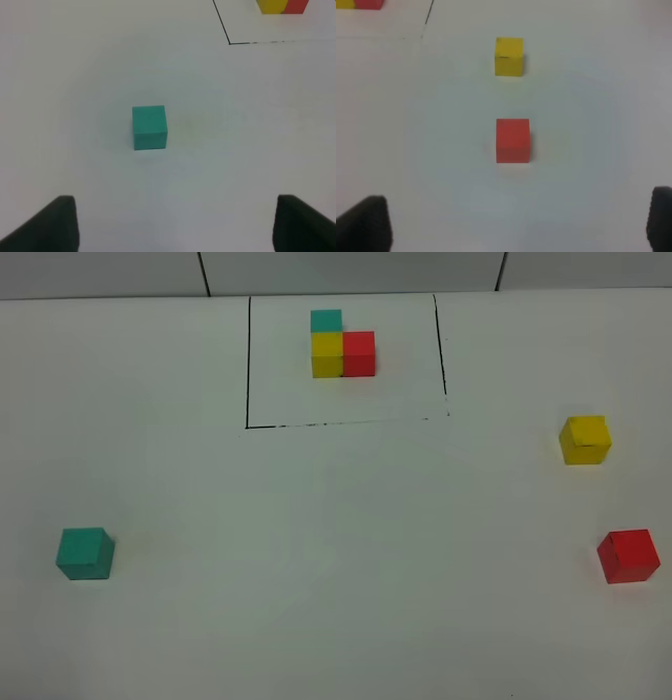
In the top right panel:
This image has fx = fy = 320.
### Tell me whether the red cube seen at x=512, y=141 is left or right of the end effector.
Right

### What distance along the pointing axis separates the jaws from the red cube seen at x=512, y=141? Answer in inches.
9.1 in

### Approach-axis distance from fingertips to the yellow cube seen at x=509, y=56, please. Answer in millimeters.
351 mm

